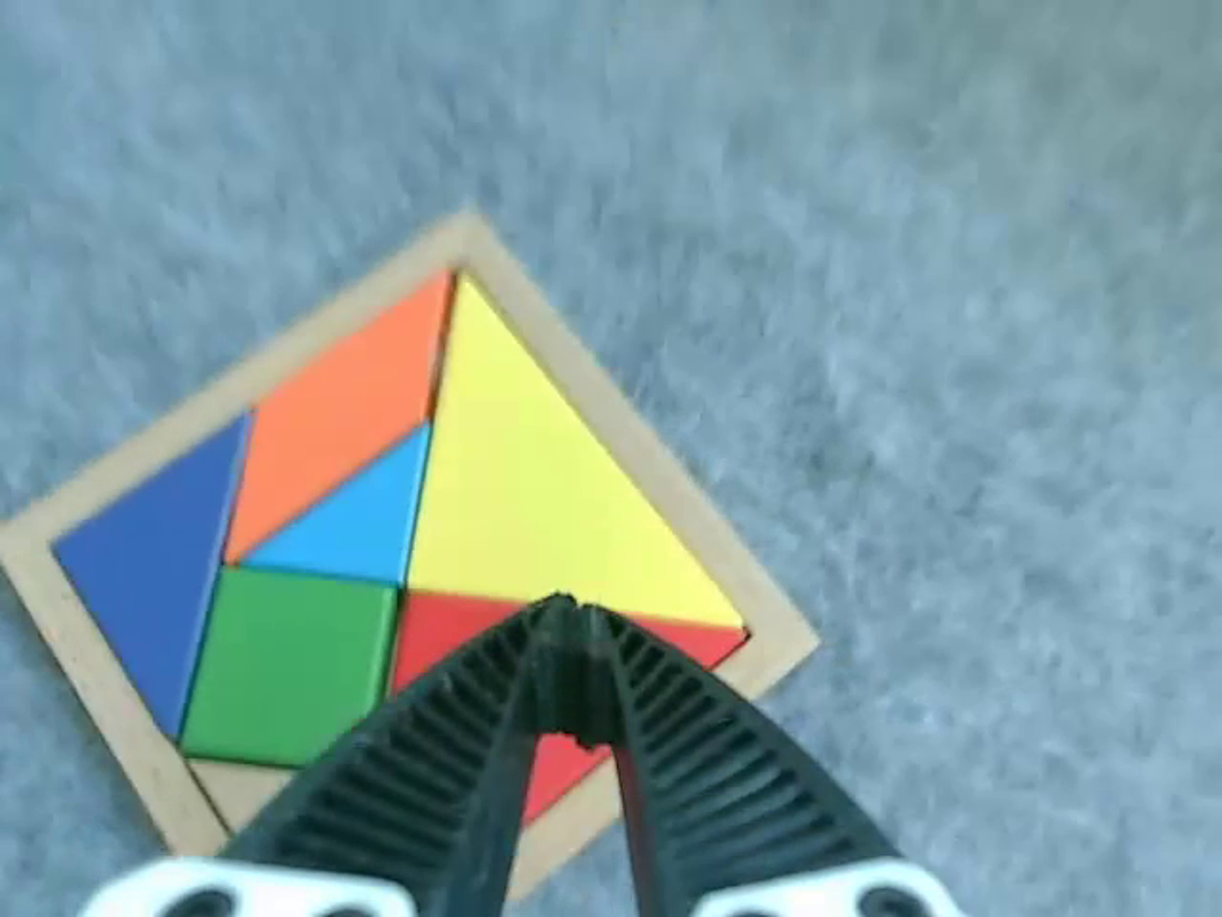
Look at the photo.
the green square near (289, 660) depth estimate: 7 in.
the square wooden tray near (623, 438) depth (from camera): 7 in.
